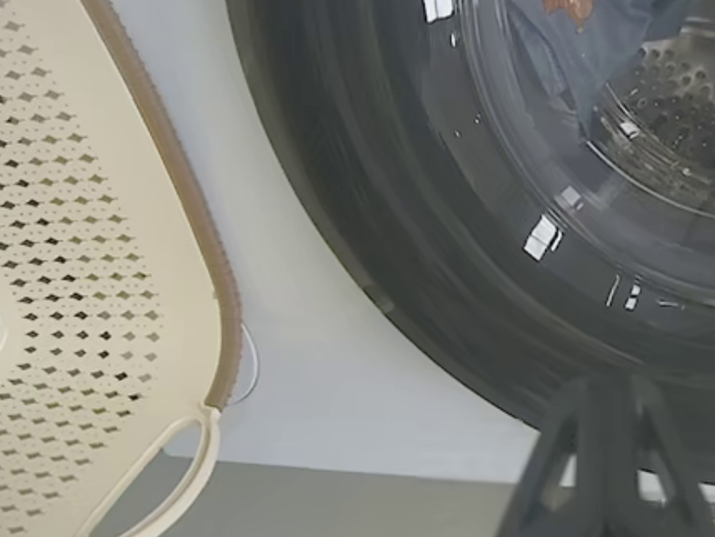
The point at [380, 319]: how much farther than the point at [482, 354]? I need it in meters. No need to be exact.
Answer: Approx. 0.08 meters
How far is the point at [467, 192] from where the picture was taken? I need it in meters. No need to be exact.
Answer: Approx. 0.40 meters
Estimate the distance from the camera to the point at [522, 292]. I need it in meters. No need to be exact.
Answer: Approx. 0.40 meters
I'd like the distance from the camera to the point at [229, 129]. I need it in meters. No need to be exact.
Answer: Approx. 0.48 meters
What is the distance between the point at [380, 319] and the point at [467, 192], measured point to point? I need it in meters. No need to be exact.
Answer: Approx. 0.13 meters
